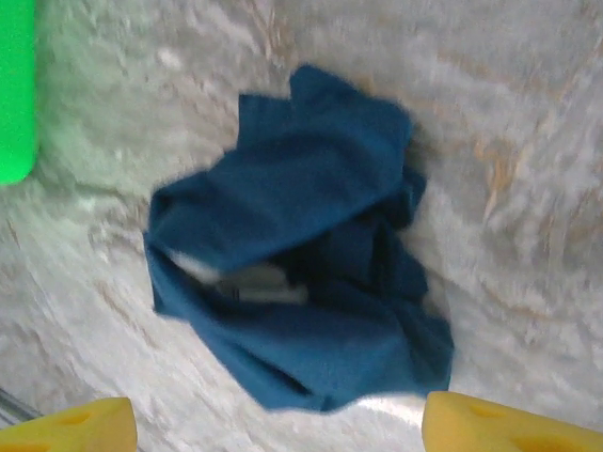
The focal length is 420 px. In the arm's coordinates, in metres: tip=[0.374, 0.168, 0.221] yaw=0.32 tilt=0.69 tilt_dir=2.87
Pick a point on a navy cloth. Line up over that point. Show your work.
Navy cloth: at (312, 197)
Spot straight below the gripper: (459, 287)
Error right in the picture ≈ -0.051 m
Error up in the picture ≈ 0.055 m
Picture right, in the arm's axes = (cos(yaw), sin(yaw)) = (cos(0.32), sin(0.32)) = (0.949, 0.315)
Picture up, in the arm's axes = (-sin(yaw), cos(yaw)) = (-0.315, 0.949)
Move = error right × picture right + error up × picture up = -0.051 × (0.949, 0.315) + 0.055 × (-0.315, 0.949) = (-0.066, 0.036) m
Goal = tip + move = (0.374, 0.168) + (-0.066, 0.036) = (0.308, 0.204) m
Distance to move = √((-0.066)² + 0.036²) = 0.075 m
Lined up already (within 0.02 m)? 0.075 ≥ 0.02, so no
